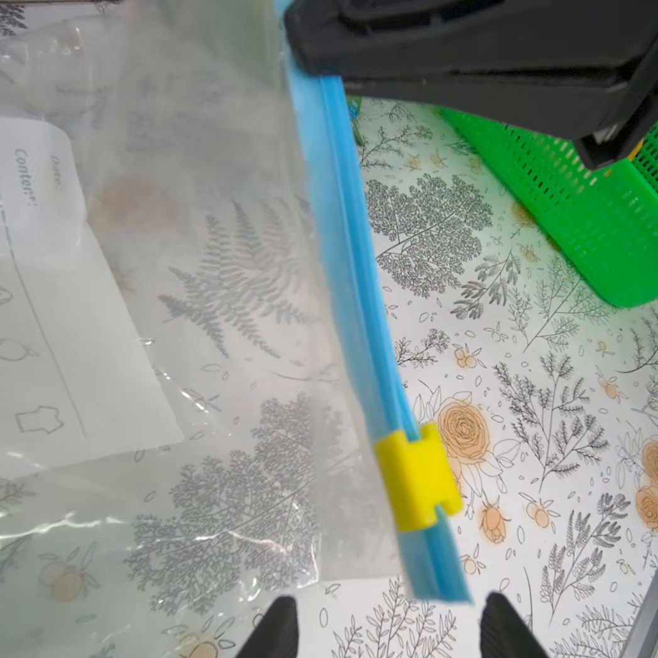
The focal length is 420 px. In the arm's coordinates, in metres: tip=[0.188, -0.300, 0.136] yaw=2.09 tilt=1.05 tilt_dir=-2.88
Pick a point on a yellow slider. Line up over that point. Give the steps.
Yellow slider: pixel (417, 477)
Where the gripper would land: (279, 627)
Gap right in the image ~ -0.001 m
Gap up in the image ~ 0.024 m
Image right, in the arm's axes = (cos(yaw), sin(yaw)) = (cos(2.09), sin(2.09)) = (-0.496, 0.868)
Image up, in the arm's axes = (-sin(yaw), cos(yaw)) = (-0.868, -0.496)
Move = gap right * image right + gap up * image up = -0.001 * (-0.496, 0.868) + 0.024 * (-0.868, -0.496) = (-0.020, -0.013) m
Goal = tip + move = (0.188, -0.300) + (-0.020, -0.013) = (0.168, -0.313) m
Length of the move = sqrt((-0.020)**2 + (-0.013)**2) = 0.024 m
Lined up before moving (within 0.02 m)? 0.024 >= 0.02, so no
